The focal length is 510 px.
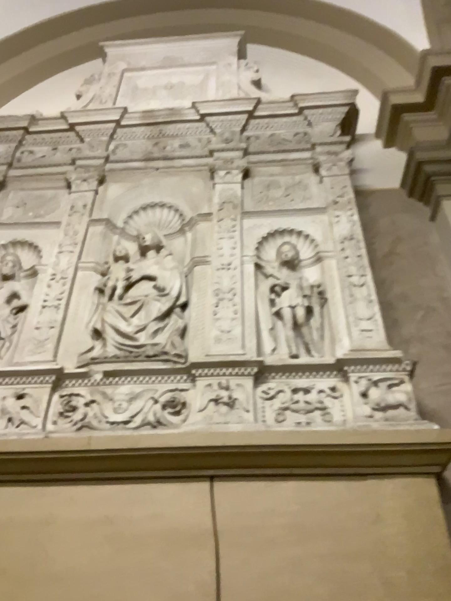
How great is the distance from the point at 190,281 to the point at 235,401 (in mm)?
677

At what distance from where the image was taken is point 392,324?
2.28m

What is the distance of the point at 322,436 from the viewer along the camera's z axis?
1.64 m

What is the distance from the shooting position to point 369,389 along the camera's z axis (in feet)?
6.02

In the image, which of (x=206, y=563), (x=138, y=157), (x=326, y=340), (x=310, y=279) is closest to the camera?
(x=206, y=563)

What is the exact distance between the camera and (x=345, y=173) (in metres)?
2.66

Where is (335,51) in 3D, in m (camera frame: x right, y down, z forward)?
(0.78, -1.77, 3.63)

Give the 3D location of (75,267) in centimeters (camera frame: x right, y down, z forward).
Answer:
(-72, -15, 241)

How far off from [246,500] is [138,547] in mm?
361

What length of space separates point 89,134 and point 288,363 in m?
1.96

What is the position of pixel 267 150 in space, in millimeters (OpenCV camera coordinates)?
(235, -846, 2885)

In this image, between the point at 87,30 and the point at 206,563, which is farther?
the point at 87,30

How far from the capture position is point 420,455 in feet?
5.36

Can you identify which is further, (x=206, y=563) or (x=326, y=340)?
(x=326, y=340)

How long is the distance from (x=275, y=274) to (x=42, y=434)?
1181 mm

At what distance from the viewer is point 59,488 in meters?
1.70

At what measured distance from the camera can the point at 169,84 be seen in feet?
10.8

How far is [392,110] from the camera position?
2980mm

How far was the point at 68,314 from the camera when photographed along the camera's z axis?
2.23 metres

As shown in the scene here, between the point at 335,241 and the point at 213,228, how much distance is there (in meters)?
0.60

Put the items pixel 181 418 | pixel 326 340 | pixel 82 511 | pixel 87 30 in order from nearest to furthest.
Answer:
1. pixel 82 511
2. pixel 181 418
3. pixel 326 340
4. pixel 87 30

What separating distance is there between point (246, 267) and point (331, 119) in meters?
1.16

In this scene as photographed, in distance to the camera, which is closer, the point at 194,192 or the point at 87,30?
the point at 194,192
